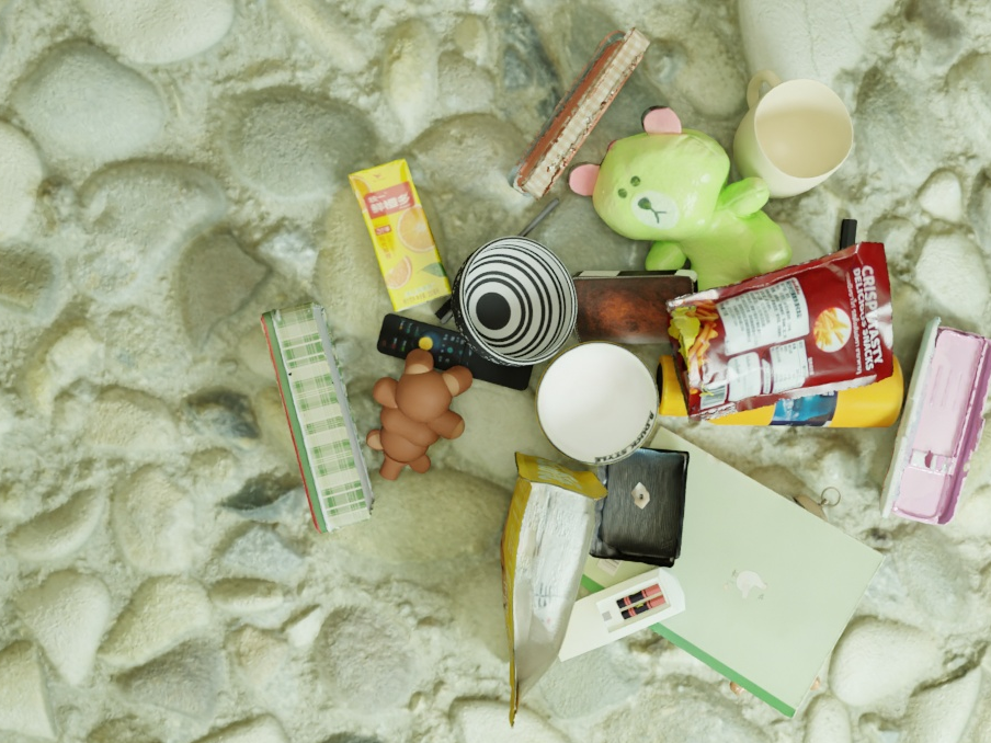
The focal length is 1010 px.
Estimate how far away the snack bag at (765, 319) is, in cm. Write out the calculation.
Edges: (672, 355), (891, 308)
Physical size across the line of sight ≈ 20.5 cm
Size in pixels = sqrt((891 - 672)^2 + (355 - 308)^2) = 224 px
Distance from the camera = focal length * physical size / size in pixels = 1010 * 20.5 / 224 = 92.4 cm
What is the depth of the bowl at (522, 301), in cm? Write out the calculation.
Edges: (514, 236), (514, 366)
Physical size across the line of sight ≈ 12.4 cm
Size in pixels = 366 - 236 = 130 px
Distance from the camera = focal length * physical size / size in pixels = 1010 * 12.4 / 130 = 96.3 cm
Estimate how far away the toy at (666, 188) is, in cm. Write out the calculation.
Edges: (646, 112), (788, 264)
Physical size across the line of sight ≈ 19.8 cm
Size in pixels = sqrt((788 - 646)^2 + (264 - 112)^2) = 208 px
Distance from the camera = focal length * physical size / size in pixels = 1010 * 19.8 / 208 = 96.1 cm
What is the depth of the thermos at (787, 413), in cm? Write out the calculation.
Edges: (659, 388), (904, 394)
Physical size across the line of sight ≈ 24.2 cm
Size in pixels = sqrt((904 - 659)^2 + (394 - 388)^2) = 245 px
Distance from the camera = focal length * physical size / size in pixels = 1010 * 24.2 / 245 = 99.8 cm
